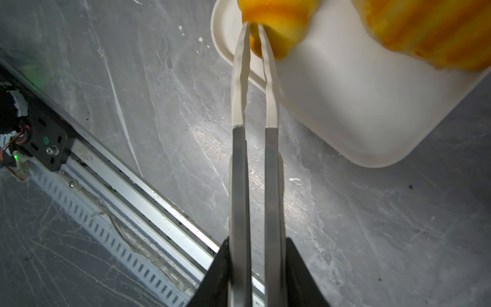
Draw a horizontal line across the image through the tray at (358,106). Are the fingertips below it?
yes

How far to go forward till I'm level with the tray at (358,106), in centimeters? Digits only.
10.1

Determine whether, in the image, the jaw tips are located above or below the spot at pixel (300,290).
above

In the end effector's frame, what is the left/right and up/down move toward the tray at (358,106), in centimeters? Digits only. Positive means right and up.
(+9.9, +4.7)

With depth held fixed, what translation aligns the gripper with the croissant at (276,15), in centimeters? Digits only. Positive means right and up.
(+1.7, +11.4)

